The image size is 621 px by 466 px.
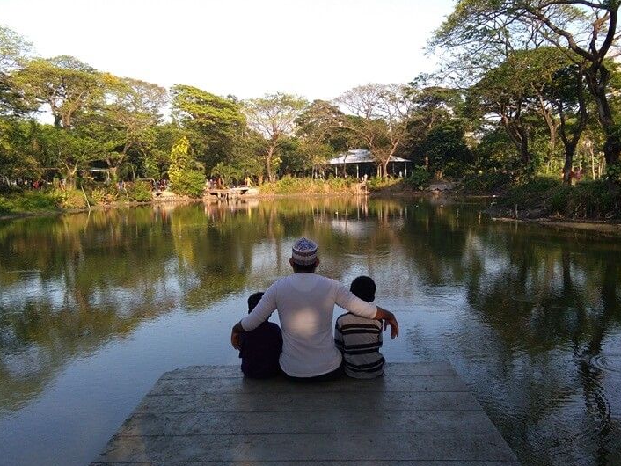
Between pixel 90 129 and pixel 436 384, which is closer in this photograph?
pixel 436 384

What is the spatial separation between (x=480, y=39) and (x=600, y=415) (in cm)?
1742

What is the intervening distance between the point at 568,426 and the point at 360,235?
12183 mm

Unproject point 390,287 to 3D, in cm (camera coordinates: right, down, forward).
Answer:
(131, 90, 859)

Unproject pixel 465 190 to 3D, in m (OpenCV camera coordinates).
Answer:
(11.15, -3.06, 37.45)

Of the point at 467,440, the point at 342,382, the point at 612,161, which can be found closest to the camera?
the point at 467,440

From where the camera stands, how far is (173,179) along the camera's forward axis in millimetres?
39184

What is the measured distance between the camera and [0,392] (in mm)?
4922

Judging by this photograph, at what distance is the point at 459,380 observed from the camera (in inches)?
134

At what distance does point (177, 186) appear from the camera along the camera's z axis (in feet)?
130

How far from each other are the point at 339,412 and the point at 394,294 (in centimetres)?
541

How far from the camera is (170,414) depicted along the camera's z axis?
3.04 metres

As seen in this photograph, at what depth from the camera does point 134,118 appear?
3588 centimetres

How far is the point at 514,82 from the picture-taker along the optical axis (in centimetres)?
2105

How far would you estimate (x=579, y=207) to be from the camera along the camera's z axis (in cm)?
1670

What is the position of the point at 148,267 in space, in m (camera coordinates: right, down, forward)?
(-3.41, 0.73, 11.07)

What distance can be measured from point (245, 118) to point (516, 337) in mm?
37922

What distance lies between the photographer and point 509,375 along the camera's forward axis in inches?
189

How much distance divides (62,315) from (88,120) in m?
31.7

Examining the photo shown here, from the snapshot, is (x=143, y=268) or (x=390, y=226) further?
(x=390, y=226)

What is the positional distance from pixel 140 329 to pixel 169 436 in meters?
4.24

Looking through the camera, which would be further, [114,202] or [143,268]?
[114,202]

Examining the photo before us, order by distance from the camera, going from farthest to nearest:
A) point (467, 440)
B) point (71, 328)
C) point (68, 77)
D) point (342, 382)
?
point (68, 77) → point (71, 328) → point (342, 382) → point (467, 440)
